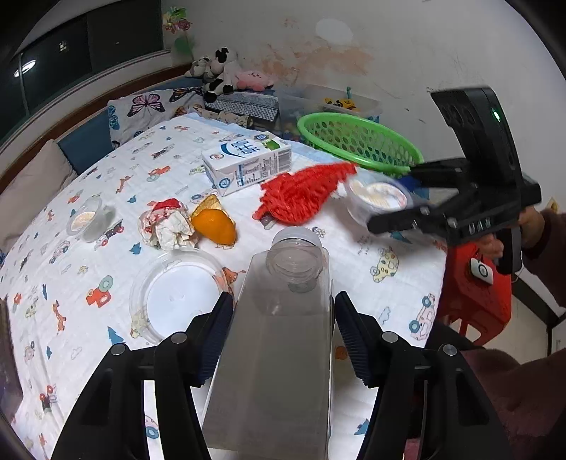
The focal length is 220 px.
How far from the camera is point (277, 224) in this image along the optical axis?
0.235m

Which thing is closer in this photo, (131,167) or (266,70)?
(131,167)

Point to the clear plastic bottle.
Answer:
[279, 354]

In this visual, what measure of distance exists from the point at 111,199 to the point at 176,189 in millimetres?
131

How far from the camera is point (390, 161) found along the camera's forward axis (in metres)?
0.468

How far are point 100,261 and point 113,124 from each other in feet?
3.444

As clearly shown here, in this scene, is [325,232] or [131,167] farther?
[131,167]

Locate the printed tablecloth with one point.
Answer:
[71,283]

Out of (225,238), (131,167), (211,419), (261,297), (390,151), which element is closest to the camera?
(211,419)

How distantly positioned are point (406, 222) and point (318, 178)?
8.9 centimetres

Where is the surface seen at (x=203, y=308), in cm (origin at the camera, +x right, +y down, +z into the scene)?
(-6.8, 5.9, 17.3)

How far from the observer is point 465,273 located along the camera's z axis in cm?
42.9

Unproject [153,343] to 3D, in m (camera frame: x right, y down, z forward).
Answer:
(-0.111, 0.089, 0.148)

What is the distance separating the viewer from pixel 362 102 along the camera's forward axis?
0.841 m

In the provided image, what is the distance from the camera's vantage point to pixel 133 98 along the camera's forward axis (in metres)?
0.762

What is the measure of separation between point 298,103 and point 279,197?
0.790 m

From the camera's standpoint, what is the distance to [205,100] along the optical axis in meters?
1.089

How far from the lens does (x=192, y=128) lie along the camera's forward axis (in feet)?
1.397

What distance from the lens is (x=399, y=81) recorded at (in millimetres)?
678
